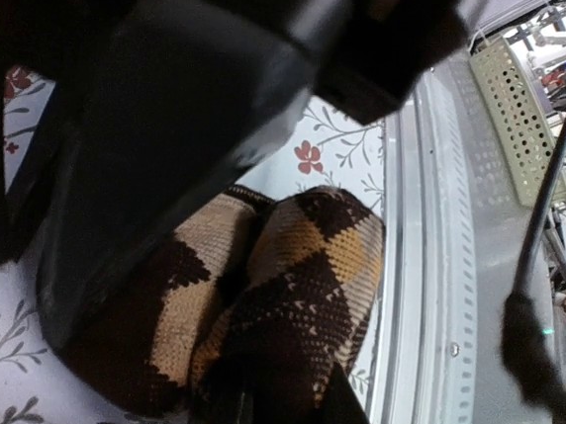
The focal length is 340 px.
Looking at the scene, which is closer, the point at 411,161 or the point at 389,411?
the point at 389,411

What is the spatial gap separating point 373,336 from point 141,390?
0.373 ft

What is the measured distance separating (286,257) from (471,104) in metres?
0.423

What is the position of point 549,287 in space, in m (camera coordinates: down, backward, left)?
(0.140, -0.473, -0.485)

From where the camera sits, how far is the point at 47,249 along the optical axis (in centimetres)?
5.0

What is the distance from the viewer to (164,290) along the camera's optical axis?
0.085 m

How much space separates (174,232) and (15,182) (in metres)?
0.048

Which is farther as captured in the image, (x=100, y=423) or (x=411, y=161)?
(x=411, y=161)

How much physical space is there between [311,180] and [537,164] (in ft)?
1.449

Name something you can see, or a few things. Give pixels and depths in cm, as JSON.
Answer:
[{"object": "socks", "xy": [299, 259], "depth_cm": 9.1}]

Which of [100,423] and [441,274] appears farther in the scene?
[441,274]

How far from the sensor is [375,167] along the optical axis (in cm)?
19.5

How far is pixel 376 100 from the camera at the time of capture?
0.055m

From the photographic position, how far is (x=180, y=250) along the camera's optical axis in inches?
3.55

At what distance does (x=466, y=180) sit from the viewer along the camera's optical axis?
0.940 ft

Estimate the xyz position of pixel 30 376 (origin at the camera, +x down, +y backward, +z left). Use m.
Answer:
(0.046, -0.068, 0.070)

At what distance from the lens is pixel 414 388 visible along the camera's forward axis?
0.162 meters

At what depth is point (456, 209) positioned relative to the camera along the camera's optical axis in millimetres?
251
